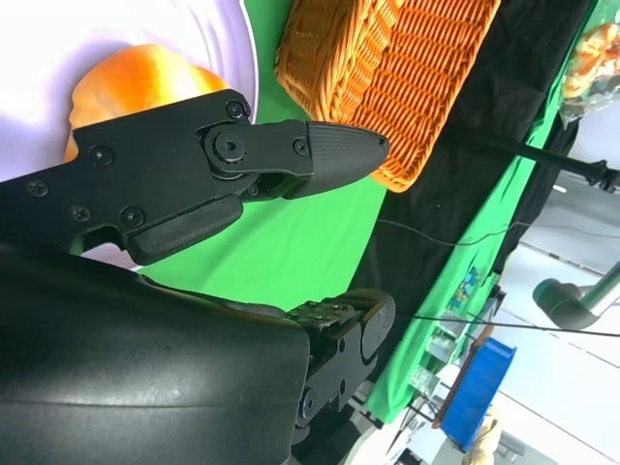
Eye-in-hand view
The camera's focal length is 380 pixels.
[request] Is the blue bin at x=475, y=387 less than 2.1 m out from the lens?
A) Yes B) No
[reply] A
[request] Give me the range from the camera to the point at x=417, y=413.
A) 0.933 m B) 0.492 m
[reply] A
